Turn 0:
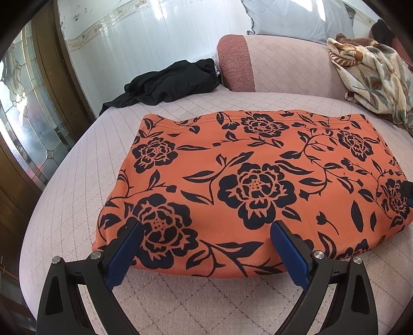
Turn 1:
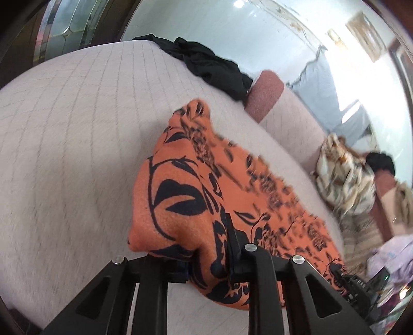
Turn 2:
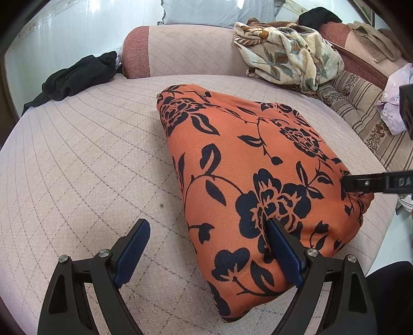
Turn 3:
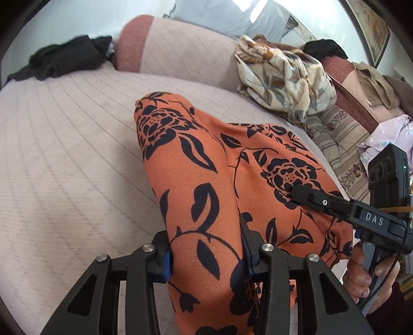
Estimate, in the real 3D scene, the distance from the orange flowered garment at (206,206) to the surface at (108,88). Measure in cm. About 34.8 centimetres, straight-line.
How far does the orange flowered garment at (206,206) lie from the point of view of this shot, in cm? Roughly 8.4 centimetres.
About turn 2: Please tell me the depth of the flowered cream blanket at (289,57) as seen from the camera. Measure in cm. Depth: 36.1 centimetres.
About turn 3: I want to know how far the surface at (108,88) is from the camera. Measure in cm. It's 26.2 centimetres away.
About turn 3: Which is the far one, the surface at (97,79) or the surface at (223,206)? Looks like the surface at (97,79).
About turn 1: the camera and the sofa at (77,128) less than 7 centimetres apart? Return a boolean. false
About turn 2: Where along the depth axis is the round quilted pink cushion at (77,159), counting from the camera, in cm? About 16.9 centimetres.
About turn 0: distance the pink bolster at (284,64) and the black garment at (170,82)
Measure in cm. 36.4 centimetres or so.
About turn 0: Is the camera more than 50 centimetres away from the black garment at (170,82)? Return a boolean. false
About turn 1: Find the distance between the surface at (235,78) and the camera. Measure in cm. Roughly 45.9 centimetres.
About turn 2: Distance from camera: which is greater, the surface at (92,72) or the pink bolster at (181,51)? The pink bolster at (181,51) is further away.
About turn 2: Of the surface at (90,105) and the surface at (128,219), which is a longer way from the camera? The surface at (90,105).
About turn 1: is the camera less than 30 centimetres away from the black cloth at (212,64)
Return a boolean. false
